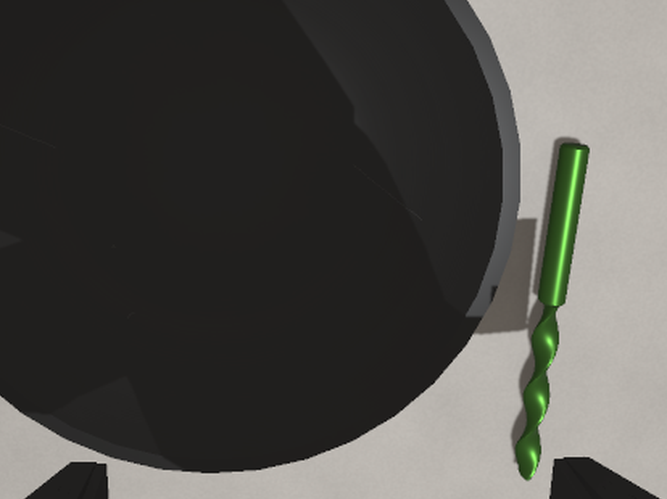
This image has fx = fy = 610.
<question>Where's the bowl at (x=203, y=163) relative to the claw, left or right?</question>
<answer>left</answer>
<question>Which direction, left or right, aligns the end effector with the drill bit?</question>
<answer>right</answer>
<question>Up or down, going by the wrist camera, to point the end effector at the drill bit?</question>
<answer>up</answer>
